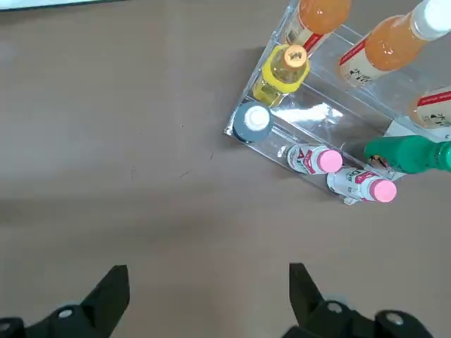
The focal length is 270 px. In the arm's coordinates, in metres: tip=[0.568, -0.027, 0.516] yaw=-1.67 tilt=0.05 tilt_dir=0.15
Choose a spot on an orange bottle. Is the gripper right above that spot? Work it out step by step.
Orange bottle: pixel (397, 40)
Spot straight below the gripper: (226, 179)
Error right in the picture ~ 0.201 m
Error up in the picture ~ 0.189 m
Picture right, in the arm's axes = (cos(yaw), sin(yaw)) = (cos(-1.67), sin(-1.67)) = (-0.099, -0.995)
Picture up, in the arm's axes = (-sin(yaw), cos(yaw)) = (0.995, -0.099)
Move = error right * picture right + error up * picture up = 0.201 * (-0.099, -0.995) + 0.189 * (0.995, -0.099) = (0.168, -0.219) m
Goal = tip + move = (0.568, -0.027) + (0.168, -0.219) = (0.736, -0.246) m
Length of the move = sqrt(0.168**2 + (-0.219)**2) = 0.276 m
Lined up (within 0.02 m)? 0.276 >= 0.02, so no
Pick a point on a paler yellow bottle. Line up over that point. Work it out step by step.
Paler yellow bottle: pixel (285, 68)
Spot straight below the gripper: (226, 179)
Error right in the picture ~ 0.083 m
Error up in the picture ~ 0.171 m
Picture right, in the arm's axes = (cos(yaw), sin(yaw)) = (cos(-1.67), sin(-1.67)) = (-0.099, -0.995)
Picture up, in the arm's axes = (-sin(yaw), cos(yaw)) = (0.995, -0.099)
Move = error right * picture right + error up * picture up = 0.083 * (-0.099, -0.995) + 0.171 * (0.995, -0.099) = (0.162, -0.100) m
Goal = tip + move = (0.568, -0.027) + (0.162, -0.100) = (0.730, -0.127) m
Length of the move = sqrt(0.162**2 + (-0.100)**2) = 0.190 m
Lined up before the move (within 0.02 m)? 0.190 >= 0.02, so no
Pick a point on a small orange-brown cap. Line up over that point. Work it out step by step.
Small orange-brown cap: pixel (294, 55)
Spot straight below the gripper: (226, 179)
Error right in the picture ~ 0.092 m
Error up in the picture ~ 0.183 m
Picture right, in the arm's axes = (cos(yaw), sin(yaw)) = (cos(-1.67), sin(-1.67)) = (-0.099, -0.995)
Picture up, in the arm's axes = (-sin(yaw), cos(yaw)) = (0.995, -0.099)
Move = error right * picture right + error up * picture up = 0.092 * (-0.099, -0.995) + 0.183 * (0.995, -0.099) = (0.173, -0.110) m
Goal = tip + move = (0.568, -0.027) + (0.173, -0.110) = (0.741, -0.137) m
Length of the move = sqrt(0.173**2 + (-0.110)**2) = 0.205 m
Lined up before the move (within 0.02 m)? 0.205 >= 0.02, so no
